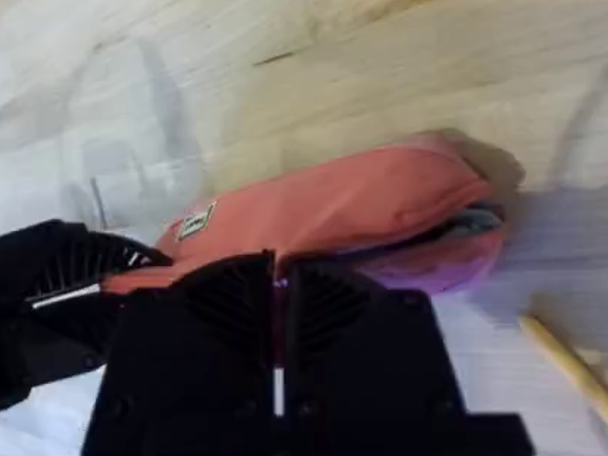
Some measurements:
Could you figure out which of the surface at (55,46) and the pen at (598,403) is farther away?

The surface at (55,46)

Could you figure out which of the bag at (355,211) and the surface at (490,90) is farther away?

The surface at (490,90)

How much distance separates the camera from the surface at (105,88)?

42.1 cm

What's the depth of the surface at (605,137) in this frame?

23.7 cm

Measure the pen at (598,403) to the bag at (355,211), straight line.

14.5 cm

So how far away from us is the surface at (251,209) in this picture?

27.3 cm

